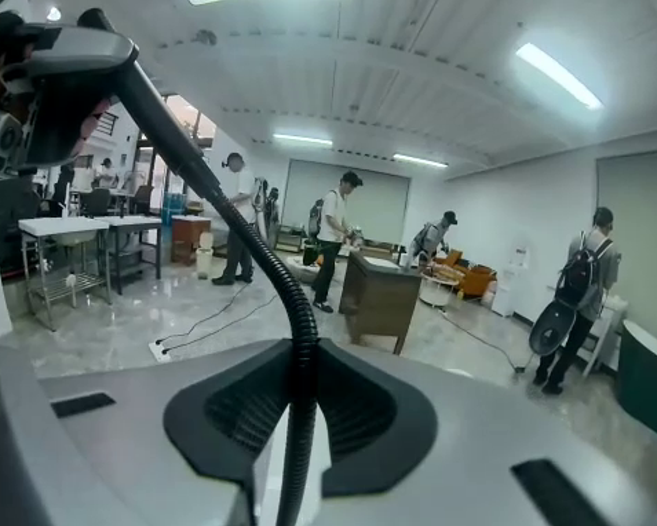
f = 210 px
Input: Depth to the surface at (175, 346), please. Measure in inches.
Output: That's 50.7 in.
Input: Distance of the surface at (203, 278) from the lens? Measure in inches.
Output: Depth: 103.0 in.
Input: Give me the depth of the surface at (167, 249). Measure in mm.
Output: I'd estimate 3396 mm.
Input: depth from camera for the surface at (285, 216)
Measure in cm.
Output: I'd say 550.8 cm.
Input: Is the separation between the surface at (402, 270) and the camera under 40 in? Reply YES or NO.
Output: NO
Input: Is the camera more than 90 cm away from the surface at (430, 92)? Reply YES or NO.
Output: YES
